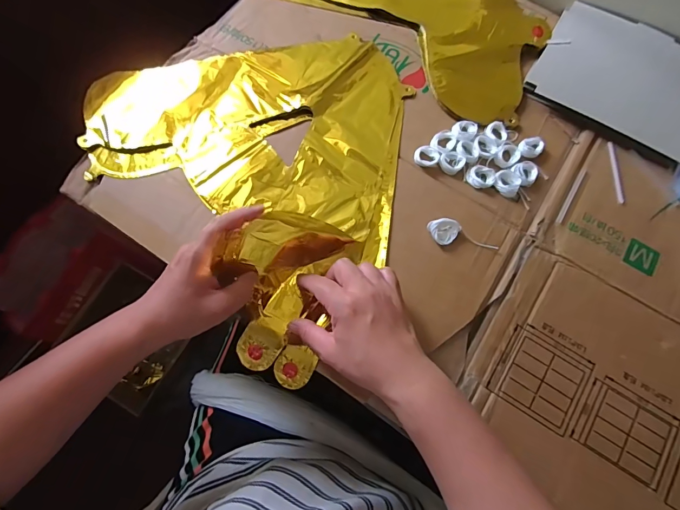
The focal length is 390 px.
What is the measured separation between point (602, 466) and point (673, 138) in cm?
38.8

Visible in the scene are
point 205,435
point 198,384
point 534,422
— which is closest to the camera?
point 534,422

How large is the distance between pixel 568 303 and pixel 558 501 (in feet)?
0.620

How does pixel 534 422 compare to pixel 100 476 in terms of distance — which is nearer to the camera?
pixel 534 422

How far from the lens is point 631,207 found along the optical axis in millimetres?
465

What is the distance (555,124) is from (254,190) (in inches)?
14.92

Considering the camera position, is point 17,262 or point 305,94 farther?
point 17,262

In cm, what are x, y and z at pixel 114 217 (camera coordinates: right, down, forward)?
(-25.2, -4.2, 41.6)

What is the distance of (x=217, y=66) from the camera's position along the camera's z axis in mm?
478

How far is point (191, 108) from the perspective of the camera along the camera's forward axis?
464mm

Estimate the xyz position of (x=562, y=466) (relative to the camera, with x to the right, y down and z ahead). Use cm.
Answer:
(21.0, 20.1, 38.1)

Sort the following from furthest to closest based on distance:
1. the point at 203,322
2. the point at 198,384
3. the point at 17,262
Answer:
the point at 17,262 → the point at 198,384 → the point at 203,322

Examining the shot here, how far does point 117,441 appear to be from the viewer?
863mm

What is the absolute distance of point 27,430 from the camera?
0.272m

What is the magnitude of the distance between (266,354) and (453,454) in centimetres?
18.4

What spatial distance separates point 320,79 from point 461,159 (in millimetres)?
197

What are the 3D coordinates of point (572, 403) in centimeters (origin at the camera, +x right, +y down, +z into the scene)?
(22.9, 14.7, 39.8)

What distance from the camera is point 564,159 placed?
1.577 feet

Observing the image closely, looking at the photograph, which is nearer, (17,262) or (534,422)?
(534,422)

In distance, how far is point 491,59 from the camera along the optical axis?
50.9 centimetres

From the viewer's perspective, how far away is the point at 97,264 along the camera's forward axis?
83.6 cm

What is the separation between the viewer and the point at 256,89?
0.464 m

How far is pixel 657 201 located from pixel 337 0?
1.556 ft
